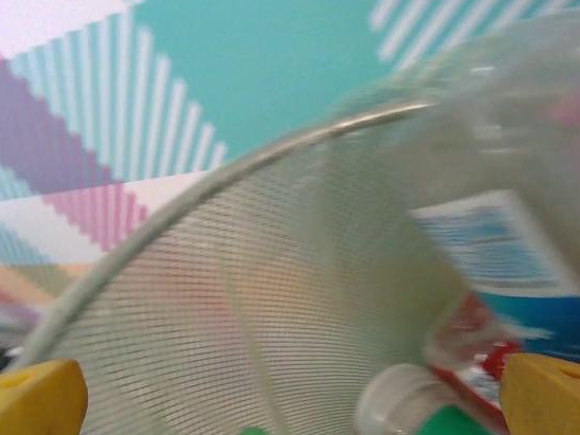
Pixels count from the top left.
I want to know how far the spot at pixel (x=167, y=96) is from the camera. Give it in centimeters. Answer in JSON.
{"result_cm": 19}

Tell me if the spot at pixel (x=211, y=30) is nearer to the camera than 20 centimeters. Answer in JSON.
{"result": true}

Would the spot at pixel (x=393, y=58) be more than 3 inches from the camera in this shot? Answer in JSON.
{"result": true}

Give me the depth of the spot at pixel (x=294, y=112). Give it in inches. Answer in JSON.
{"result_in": 7}

